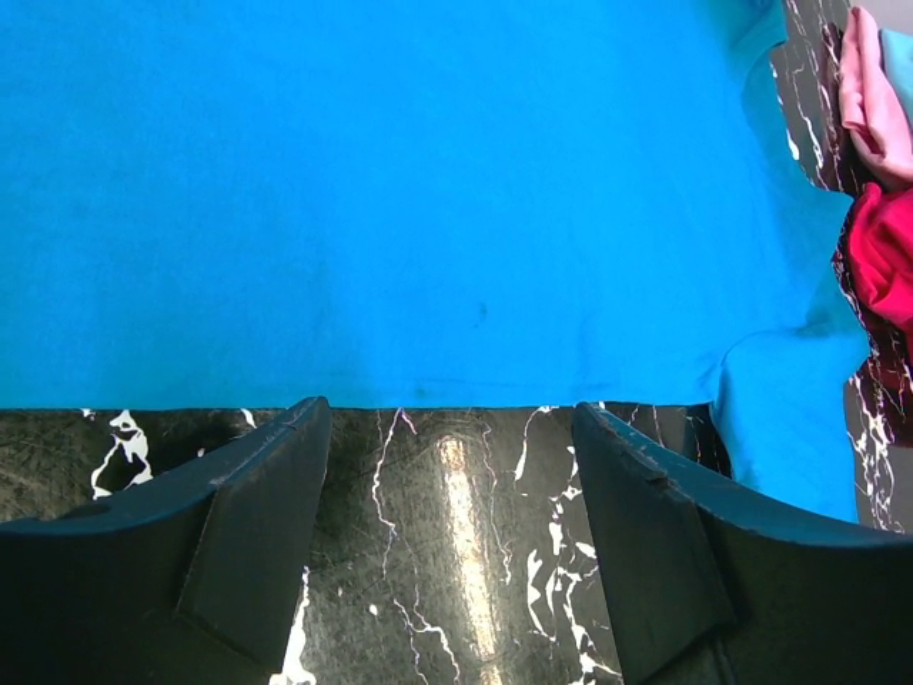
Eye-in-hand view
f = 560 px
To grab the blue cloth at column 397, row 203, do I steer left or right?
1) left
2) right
1

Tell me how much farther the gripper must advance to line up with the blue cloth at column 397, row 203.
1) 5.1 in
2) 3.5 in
1

